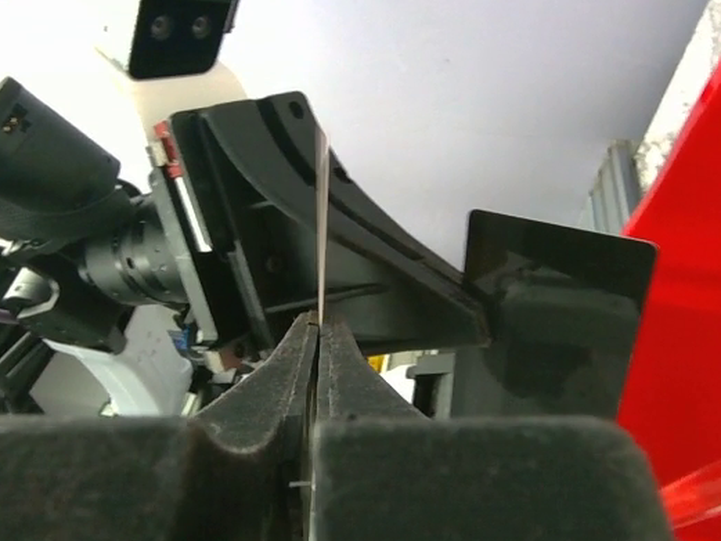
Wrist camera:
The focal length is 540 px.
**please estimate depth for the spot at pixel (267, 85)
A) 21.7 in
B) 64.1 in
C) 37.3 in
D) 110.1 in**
A

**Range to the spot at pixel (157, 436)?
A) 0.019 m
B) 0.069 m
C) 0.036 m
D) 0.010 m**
C

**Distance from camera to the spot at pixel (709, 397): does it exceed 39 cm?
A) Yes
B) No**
B

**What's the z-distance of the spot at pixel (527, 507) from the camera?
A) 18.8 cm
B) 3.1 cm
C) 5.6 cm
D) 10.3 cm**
B

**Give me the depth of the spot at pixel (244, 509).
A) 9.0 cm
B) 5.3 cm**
B

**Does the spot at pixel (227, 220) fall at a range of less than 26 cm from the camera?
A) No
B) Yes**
B

